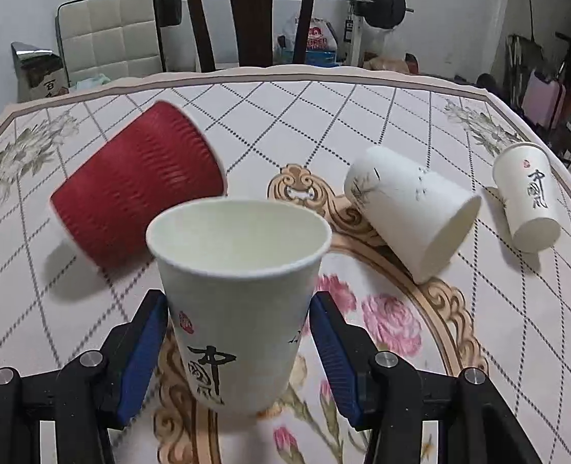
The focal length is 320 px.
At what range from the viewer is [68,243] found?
0.688 ft

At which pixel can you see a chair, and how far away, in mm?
(251, 12), 834 mm

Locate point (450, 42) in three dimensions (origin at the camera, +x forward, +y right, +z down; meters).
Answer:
(2.050, 1.470, -1.544)

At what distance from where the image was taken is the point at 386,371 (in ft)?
0.236

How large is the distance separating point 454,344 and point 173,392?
18.1cm

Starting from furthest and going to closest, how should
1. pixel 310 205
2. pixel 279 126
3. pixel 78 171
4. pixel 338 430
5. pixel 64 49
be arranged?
pixel 64 49
pixel 279 126
pixel 310 205
pixel 78 171
pixel 338 430

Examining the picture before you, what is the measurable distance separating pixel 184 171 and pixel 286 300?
0.123 metres

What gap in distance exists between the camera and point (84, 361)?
63mm

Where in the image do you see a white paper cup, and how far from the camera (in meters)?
(240, 308), 0.090 meters

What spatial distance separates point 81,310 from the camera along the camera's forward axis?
0.580 ft

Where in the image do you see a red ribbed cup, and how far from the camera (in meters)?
[137,196], 0.172 meters

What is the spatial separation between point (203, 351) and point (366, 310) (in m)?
0.126

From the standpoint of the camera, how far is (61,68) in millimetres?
645

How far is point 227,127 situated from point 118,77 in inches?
38.53

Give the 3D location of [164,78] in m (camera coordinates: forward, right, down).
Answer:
(0.399, -0.172, -0.227)

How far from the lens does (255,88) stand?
0.386 metres

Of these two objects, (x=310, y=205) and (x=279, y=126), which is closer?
(x=310, y=205)

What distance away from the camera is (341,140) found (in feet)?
1.046

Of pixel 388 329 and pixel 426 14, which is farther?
pixel 426 14

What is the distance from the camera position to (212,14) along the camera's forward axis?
170.4 centimetres
